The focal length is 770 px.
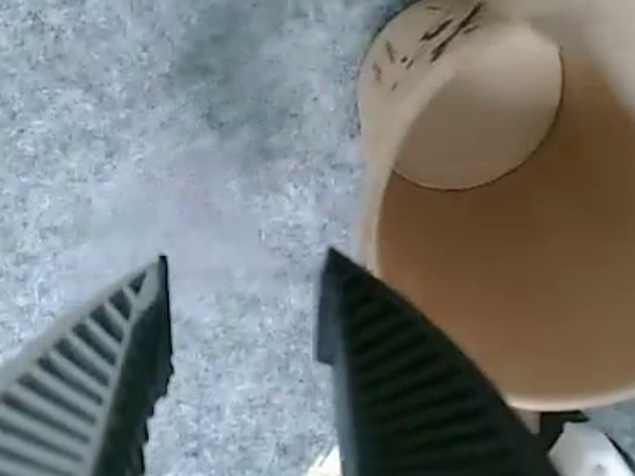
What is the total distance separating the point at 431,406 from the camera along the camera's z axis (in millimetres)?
100

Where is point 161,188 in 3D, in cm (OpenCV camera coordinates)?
(-4.4, -1.4, 21.6)

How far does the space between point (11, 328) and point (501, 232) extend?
0.478ft

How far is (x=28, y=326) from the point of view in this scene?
0.232 metres

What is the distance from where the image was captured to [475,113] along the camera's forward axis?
0.208m

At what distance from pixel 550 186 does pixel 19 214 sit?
0.145 meters

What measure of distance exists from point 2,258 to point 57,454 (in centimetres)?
14.9

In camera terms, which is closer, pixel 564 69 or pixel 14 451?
pixel 14 451

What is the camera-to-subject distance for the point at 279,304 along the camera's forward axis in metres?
0.239

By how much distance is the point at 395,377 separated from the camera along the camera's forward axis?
105mm

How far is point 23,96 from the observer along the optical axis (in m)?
0.200

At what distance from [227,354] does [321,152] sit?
0.242 ft

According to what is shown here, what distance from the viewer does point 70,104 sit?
0.662 feet

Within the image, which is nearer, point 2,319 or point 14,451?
point 14,451

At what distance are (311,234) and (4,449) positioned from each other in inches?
5.69

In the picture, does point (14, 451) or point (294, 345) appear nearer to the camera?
point (14, 451)

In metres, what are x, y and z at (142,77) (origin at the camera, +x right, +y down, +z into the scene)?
(-0.046, -0.042, 0.200)

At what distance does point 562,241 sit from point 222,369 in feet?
0.371

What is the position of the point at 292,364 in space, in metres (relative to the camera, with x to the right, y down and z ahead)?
(-0.008, 0.040, 0.250)

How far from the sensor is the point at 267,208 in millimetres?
223

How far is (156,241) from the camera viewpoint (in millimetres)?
223
